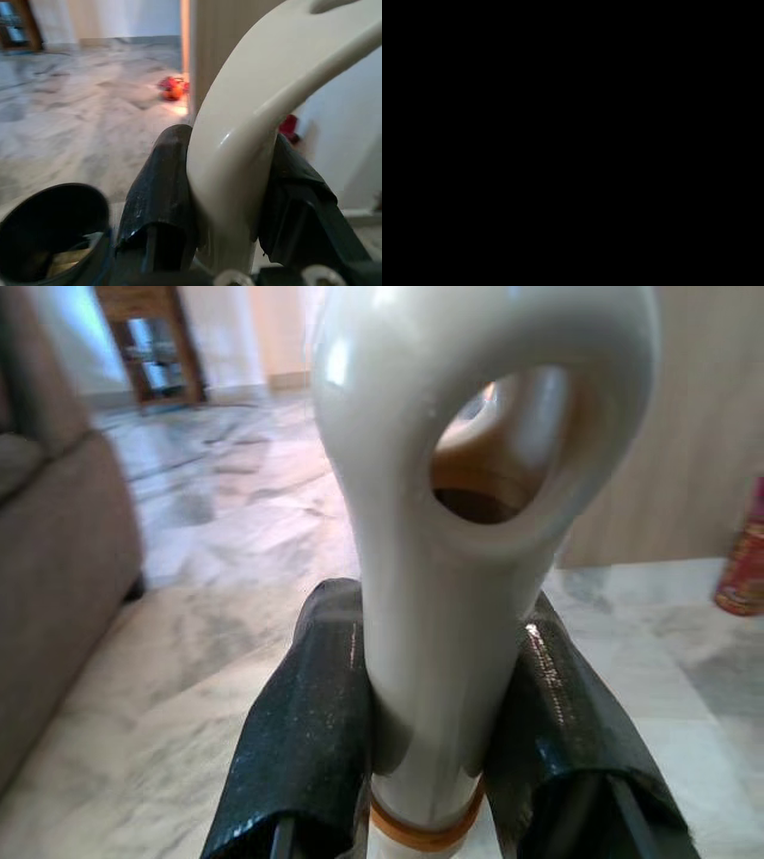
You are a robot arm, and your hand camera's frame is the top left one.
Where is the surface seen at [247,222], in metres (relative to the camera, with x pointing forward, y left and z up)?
(0.064, -0.015, -0.022)

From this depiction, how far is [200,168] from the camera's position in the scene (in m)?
0.06

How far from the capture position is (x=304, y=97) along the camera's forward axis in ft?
0.20

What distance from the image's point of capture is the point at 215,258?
6.8 cm

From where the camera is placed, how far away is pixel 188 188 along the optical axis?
0.194ft

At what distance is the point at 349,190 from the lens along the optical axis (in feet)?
2.55

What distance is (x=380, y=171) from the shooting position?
734 millimetres

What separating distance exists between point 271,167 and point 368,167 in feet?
2.77

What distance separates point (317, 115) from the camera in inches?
34.91

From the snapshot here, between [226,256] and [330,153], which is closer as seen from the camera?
[226,256]

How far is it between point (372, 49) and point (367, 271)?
5.6 cm

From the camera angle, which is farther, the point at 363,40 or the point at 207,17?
the point at 207,17

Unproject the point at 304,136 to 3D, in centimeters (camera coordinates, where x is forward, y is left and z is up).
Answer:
(98.9, -46.7, 1.0)

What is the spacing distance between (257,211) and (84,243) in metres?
0.91

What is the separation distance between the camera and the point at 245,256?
72mm

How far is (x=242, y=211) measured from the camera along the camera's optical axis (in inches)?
2.40

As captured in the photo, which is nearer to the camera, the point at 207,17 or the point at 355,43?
the point at 355,43

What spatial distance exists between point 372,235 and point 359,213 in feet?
0.39

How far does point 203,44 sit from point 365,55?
881mm

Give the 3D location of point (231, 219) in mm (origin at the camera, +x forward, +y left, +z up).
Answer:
(61, -10, -20)

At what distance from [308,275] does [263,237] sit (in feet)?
0.05
